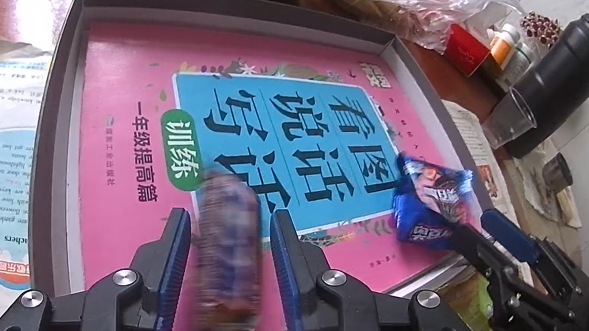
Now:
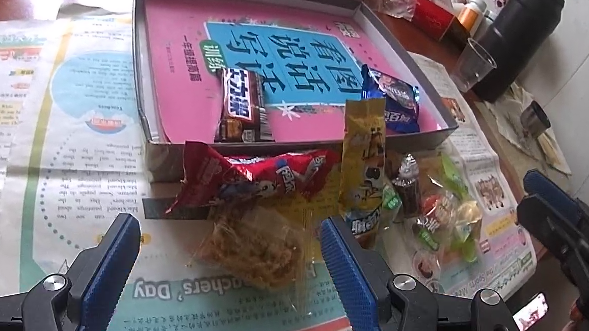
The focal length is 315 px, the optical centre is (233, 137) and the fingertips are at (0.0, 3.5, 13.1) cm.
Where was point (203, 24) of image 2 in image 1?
[172, 77]
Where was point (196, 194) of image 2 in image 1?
out of view
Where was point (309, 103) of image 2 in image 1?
[322, 227]
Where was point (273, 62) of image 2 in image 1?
[275, 150]
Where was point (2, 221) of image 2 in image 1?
out of view
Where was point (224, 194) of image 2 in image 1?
out of view
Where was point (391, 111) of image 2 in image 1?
[430, 227]
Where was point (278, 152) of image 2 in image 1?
out of view
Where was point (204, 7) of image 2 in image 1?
[176, 45]
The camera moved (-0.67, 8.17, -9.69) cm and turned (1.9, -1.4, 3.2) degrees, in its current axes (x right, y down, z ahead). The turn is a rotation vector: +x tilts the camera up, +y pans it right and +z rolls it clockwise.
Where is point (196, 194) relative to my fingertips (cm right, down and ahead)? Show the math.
In image 1: out of view, so can't triangulate
Depth by eye ≈ 14.1 cm
Right of the camera = (x - centre x) · depth / focal length = (196 - 233) · 14.1 / 315 = -1.7 cm
Down from the camera = (y - centre y) · depth / focal length = (194 - 137) · 14.1 / 315 = 2.6 cm
Offset = (right, down, depth) - fingertips = (-1.7, 2.6, 14.1) - (0.0, 3.5, 13.1) = (-1.7, -0.9, 1.0) cm
Would closing now pinch that exact spot? maybe
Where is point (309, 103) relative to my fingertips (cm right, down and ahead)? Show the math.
In image 1: (322, 227)
Lens distortion: small
With the camera's turn undone = (322, 227) rotated by (-1.9, 1.4, -3.2) degrees = (337, 234)
Disparity in y = 234 - 103 = 131 px
Pixels from centre = 234 - 137 = 97 px
Depth = (focal length · move down - pixels from centre · move ahead) / disparity = (315 · 8.17 - 97 · (-9.69)) / 131 = (2573.55 - (-939.93)) / 131 = 3513.48 / 131 = 26.8 cm
Right of the camera = (x - centre x) · depth / focal length = (309 - 233) · 26.8 / 315 = 6.5 cm
Down from the camera = (y - centre y) · depth / focal length = (103 - 137) · 26.8 / 315 = -2.9 cm
Offset = (right, down, depth) - fingertips = (6.5, -2.9, 26.8) - (0.0, 3.5, 13.1) = (6.5, -6.4, 13.7) cm
Would closing now pinch that exact spot? no
